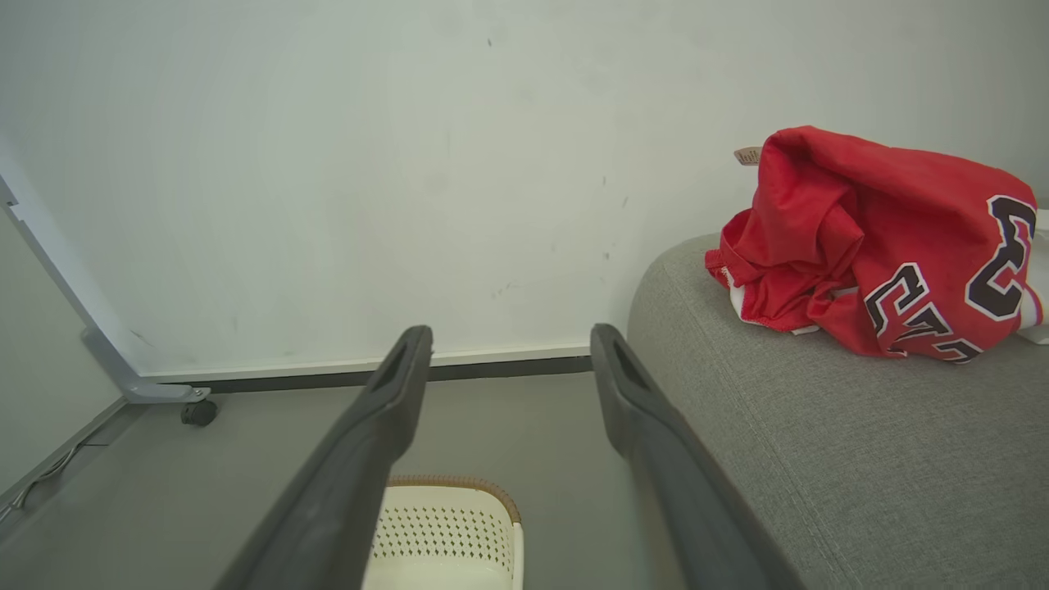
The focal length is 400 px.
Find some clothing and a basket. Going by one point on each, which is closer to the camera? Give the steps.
Clothing: pixel (875, 248), depth ≈ 25.9 cm
Basket: pixel (449, 533), depth ≈ 52.3 cm
Depths: 25.9 < 52.3
Answer: clothing
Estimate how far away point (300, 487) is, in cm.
6.6
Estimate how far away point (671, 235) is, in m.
0.655
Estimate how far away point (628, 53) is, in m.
0.523
